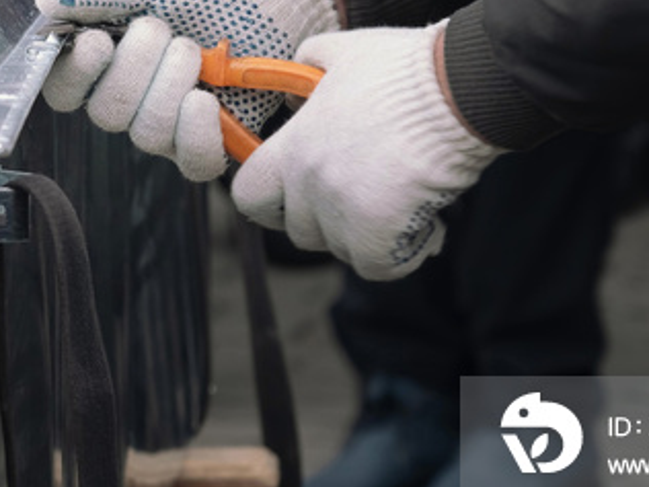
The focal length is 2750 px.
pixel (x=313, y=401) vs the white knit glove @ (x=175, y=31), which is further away Pixel (x=313, y=401).
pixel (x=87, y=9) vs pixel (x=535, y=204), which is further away Pixel (x=535, y=204).
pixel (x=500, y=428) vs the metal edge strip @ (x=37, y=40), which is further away Pixel (x=500, y=428).
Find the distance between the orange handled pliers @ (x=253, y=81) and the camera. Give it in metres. 1.70 m.
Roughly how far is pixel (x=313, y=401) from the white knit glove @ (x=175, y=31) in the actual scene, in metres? 1.50 m.
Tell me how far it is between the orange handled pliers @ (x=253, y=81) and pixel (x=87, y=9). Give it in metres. 0.12 m.
